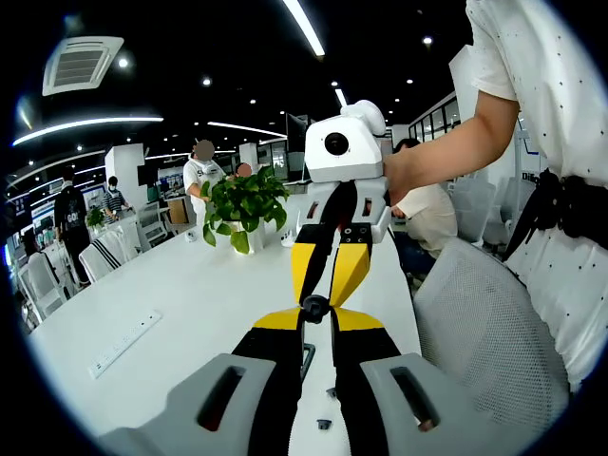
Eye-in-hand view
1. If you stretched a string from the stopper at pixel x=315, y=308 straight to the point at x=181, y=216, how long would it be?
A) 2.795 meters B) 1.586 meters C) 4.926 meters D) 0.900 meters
C
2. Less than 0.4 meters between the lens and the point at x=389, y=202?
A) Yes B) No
A
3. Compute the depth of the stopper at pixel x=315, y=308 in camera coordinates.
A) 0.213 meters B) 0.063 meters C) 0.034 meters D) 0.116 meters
D
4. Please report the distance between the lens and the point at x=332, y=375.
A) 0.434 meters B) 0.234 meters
B
